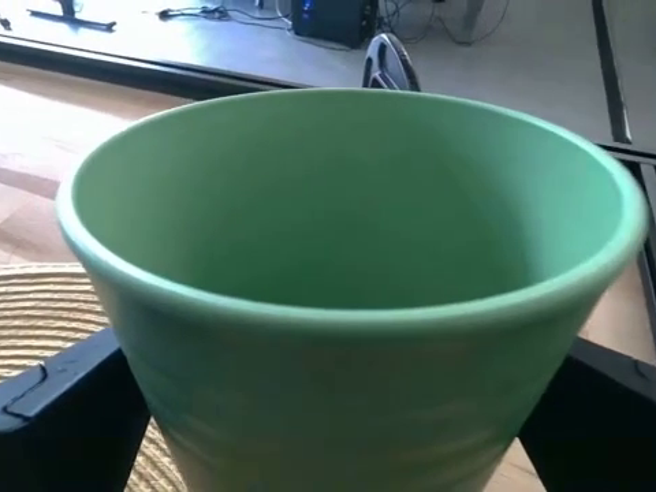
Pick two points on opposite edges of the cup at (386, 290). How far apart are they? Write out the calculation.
Actual size ≈ 6.3 cm
Edges: (96, 290), (606, 290)
Size in pixels = 606 − 96 = 510 px
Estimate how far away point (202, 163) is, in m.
0.103
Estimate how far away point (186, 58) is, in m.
2.453
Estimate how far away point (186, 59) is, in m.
2.439
